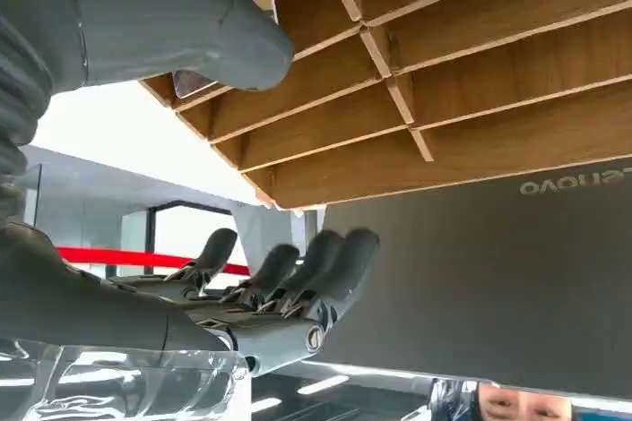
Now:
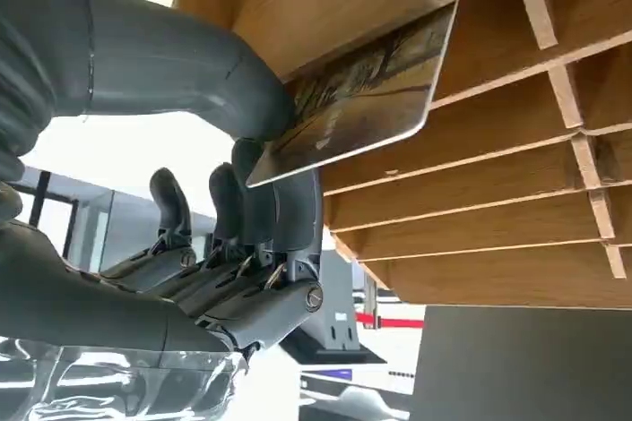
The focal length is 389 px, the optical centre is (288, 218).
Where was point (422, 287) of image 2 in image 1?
[300, 192]
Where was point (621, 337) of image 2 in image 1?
[462, 230]
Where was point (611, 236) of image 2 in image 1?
[412, 120]
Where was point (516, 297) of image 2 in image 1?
[364, 189]
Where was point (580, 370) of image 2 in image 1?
[432, 260]
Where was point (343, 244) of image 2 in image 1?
[224, 156]
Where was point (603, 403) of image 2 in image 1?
[445, 281]
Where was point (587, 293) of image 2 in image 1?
[411, 178]
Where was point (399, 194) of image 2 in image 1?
[260, 102]
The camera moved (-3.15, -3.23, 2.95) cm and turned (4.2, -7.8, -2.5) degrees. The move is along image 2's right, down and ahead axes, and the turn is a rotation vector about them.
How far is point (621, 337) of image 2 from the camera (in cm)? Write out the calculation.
In image 1: (462, 230)
Lens distortion: small
Without the rotation = (462, 230) rotated by (-4.2, 7.8, 2.5) degrees = (530, 270)
Parallax in x = 530 - 621 = -91 px
Pixels from centre = 530 - 288 = 242 px
Depth = (focal length × move right - pixels from centre × move ahead) / parallax = (389 × (-3.15) - 242 × 2.95) / (-91) = (-1225.35 - 713.9) / (-91) = -1939.25 / (-91) = 21.3 cm
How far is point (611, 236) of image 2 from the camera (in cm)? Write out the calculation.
In image 1: (412, 120)
Lens distortion: small
Without the rotation = (412, 120) rotated by (-4.2, 7.8, 2.5) degrees = (475, 152)
Parallax in x = 475 - 611 = -136 px
Pixels from centre = 475 - 288 = 187 px
Depth = (focal length × move right - pixels from centre × move ahead) / parallax = (389 × (-3.15) - 187 × 2.95) / (-136) = (-1225.35 - 551.65) / (-136) = -1777 / (-136) = 13.1 cm
